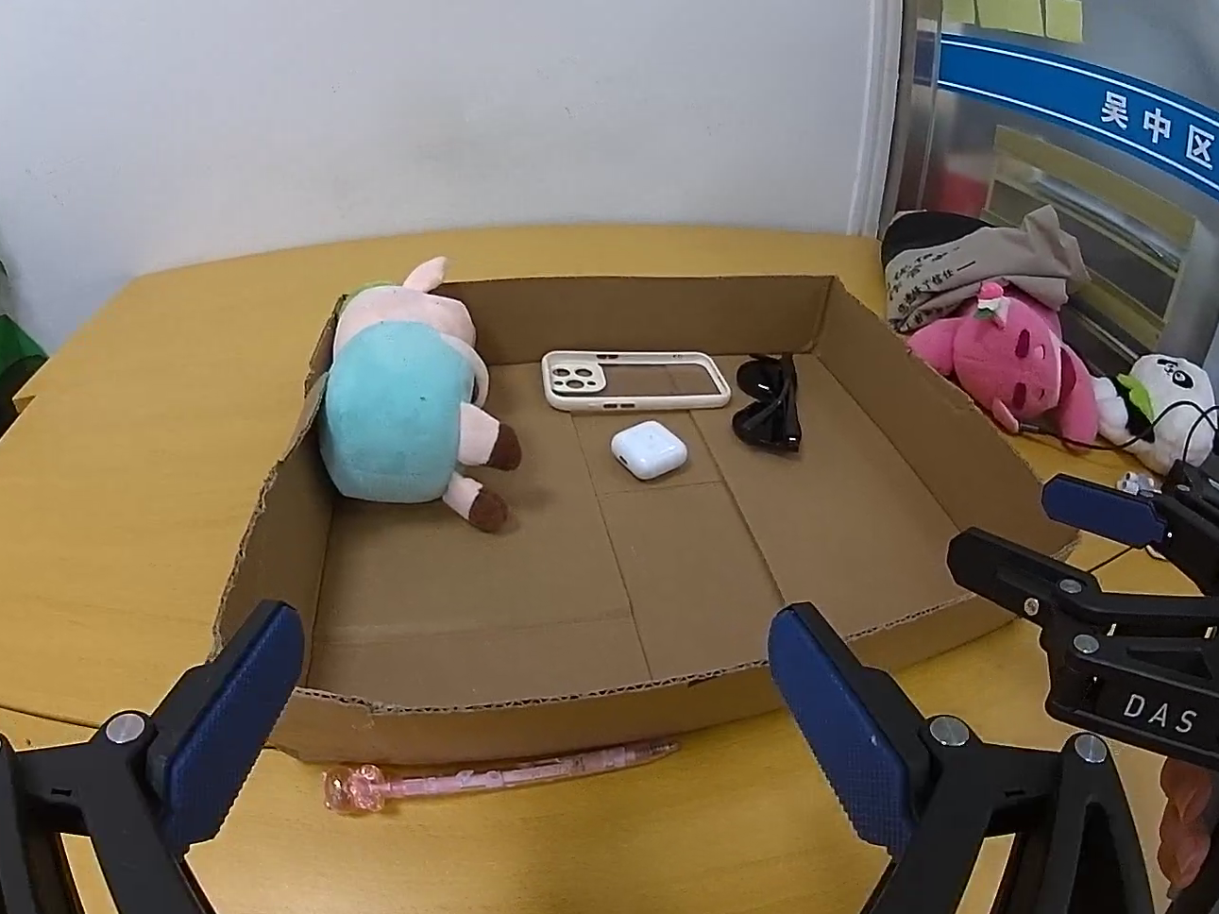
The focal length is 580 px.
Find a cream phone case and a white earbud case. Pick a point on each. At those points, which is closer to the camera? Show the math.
Cream phone case: pixel (635, 382), depth ≈ 47.4 cm
White earbud case: pixel (650, 448), depth ≈ 38.0 cm
Compare the depths: 38.0 < 47.4
Closer to the camera: white earbud case
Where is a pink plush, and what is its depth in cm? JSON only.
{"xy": [1013, 359], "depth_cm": 40.4}
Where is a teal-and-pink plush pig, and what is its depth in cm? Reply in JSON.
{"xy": [404, 401], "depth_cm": 30.5}
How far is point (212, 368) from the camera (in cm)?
52.4
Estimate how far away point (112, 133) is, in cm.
65.8
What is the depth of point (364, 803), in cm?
20.5
